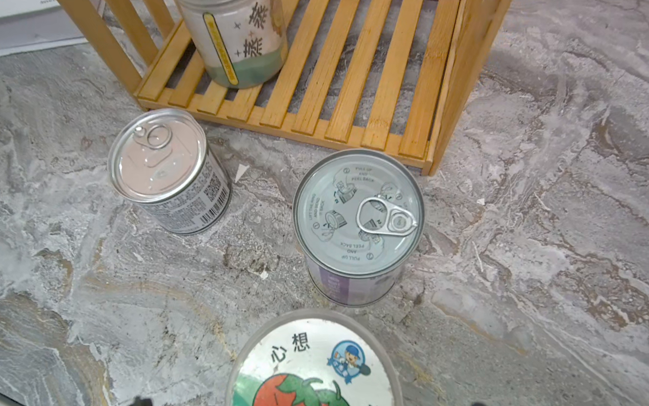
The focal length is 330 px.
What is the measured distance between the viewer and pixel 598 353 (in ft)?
0.751

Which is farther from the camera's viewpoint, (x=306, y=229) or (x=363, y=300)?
(x=363, y=300)

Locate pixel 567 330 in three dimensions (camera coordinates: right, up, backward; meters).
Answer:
(0.170, -0.084, -0.235)

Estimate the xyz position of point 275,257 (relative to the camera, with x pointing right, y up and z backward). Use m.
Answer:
(-0.041, -0.042, -0.270)

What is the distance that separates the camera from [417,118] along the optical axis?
289mm

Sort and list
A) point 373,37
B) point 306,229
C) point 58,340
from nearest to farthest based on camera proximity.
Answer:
point 306,229 < point 58,340 < point 373,37

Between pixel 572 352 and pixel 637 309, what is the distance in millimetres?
57

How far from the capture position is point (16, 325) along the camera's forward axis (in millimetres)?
258

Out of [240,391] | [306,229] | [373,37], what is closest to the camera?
[240,391]

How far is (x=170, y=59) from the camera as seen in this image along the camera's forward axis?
0.339 m

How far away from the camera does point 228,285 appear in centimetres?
26.2

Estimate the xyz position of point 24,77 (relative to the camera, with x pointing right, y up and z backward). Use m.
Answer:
(-0.350, 0.135, -0.379)

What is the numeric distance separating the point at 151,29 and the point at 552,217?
44.6 cm

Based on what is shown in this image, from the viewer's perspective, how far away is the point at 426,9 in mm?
366

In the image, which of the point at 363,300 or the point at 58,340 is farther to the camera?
the point at 58,340

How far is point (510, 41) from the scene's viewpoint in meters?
0.347

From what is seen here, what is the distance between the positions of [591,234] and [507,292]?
80 mm

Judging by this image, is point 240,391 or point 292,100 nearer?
point 240,391

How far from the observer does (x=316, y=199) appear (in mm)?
199

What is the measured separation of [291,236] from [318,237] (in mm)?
91

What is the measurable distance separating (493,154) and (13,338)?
1.405ft

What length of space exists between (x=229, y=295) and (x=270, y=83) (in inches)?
7.73

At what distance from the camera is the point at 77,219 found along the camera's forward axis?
29.6 centimetres
